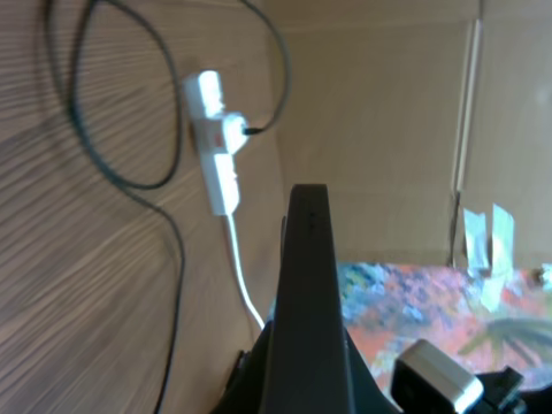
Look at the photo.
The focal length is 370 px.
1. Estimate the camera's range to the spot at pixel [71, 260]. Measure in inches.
12.8
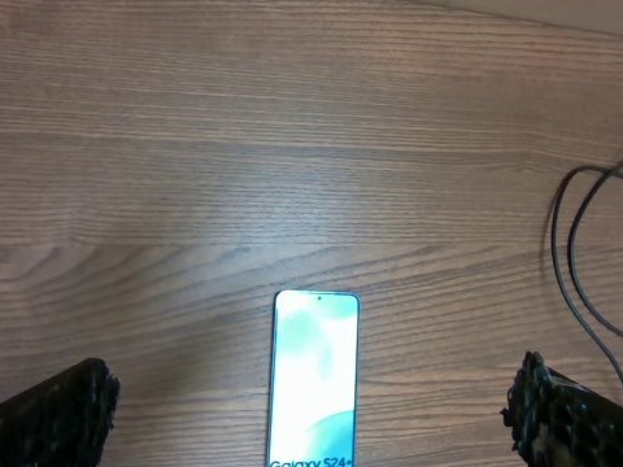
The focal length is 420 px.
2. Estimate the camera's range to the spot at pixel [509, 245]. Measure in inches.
17.0
